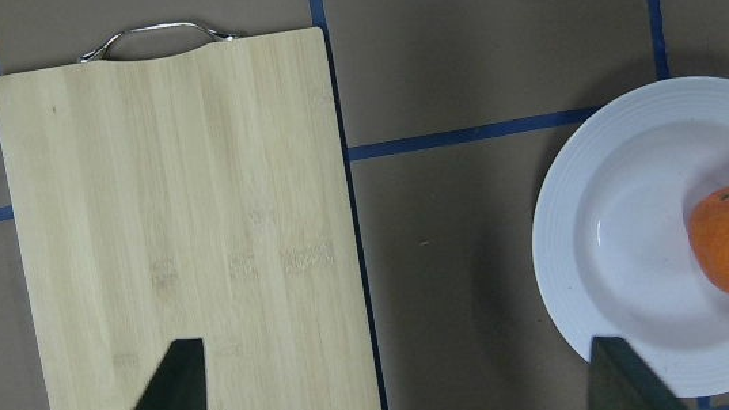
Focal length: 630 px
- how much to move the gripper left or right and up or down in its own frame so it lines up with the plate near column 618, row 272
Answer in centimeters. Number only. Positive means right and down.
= +19.0, +8.0
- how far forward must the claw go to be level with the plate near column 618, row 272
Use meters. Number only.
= 0.295
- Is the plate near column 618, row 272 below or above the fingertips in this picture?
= above
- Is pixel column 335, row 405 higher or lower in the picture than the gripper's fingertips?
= lower
